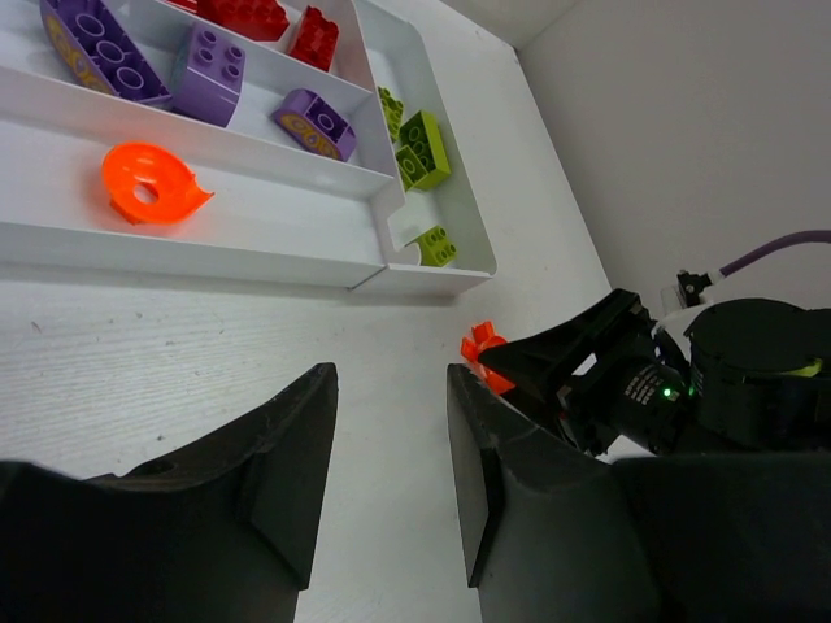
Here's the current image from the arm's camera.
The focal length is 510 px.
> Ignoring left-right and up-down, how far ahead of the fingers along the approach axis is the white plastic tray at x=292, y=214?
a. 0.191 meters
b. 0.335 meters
a
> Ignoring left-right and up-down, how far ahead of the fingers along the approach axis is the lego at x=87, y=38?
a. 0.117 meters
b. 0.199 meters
b
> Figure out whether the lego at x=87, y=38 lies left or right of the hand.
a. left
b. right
a
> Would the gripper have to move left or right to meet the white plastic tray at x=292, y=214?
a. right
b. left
b
